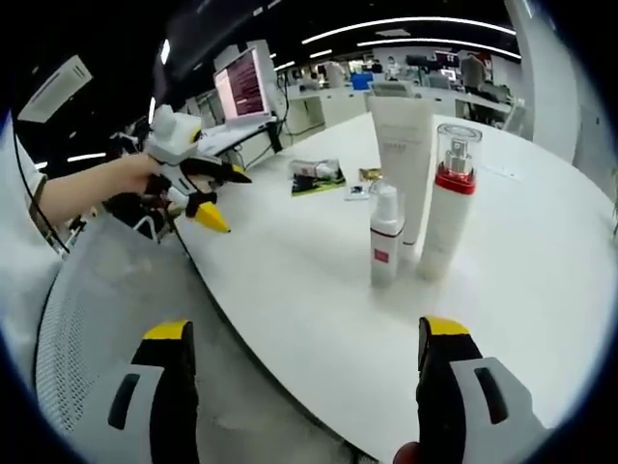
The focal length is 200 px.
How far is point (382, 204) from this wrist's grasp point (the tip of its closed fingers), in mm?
98

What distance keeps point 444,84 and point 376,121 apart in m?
4.02

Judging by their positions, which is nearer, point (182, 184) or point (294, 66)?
point (182, 184)

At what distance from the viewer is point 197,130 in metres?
0.23

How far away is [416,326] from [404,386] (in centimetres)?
6.5

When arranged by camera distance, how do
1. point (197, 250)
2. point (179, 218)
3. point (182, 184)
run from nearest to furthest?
point (182, 184) < point (197, 250) < point (179, 218)

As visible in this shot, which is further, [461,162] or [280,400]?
[280,400]

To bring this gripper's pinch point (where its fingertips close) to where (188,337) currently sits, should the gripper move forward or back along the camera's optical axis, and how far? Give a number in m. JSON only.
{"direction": "back", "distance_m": 0.044}

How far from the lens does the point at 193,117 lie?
0.23 meters

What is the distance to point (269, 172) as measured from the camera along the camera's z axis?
561mm

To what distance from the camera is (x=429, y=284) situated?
0.20m

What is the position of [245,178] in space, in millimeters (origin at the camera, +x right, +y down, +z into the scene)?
(-111, -102, 361)

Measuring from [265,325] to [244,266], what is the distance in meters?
0.11

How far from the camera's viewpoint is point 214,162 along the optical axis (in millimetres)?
308

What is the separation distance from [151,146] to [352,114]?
272.2 centimetres

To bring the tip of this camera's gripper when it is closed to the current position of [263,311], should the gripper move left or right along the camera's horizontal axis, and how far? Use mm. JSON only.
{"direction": "left", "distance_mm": 63}

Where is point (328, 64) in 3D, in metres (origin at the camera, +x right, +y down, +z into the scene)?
(0.462, -3.326, 3.008)

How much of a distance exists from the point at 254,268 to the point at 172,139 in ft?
0.73

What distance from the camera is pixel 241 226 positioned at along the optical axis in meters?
0.39

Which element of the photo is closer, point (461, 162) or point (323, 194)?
point (461, 162)

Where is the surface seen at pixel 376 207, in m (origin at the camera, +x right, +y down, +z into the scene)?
(0.059, -0.021, 0.163)

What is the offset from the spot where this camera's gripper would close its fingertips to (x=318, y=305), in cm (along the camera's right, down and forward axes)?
(0.3, 2.9, 9.8)

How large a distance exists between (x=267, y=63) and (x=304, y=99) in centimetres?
341.4

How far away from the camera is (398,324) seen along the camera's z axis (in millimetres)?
182

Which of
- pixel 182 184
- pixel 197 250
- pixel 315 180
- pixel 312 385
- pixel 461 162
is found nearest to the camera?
pixel 461 162

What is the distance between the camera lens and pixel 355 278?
24.0 cm

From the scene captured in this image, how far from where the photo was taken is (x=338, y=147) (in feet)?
1.92
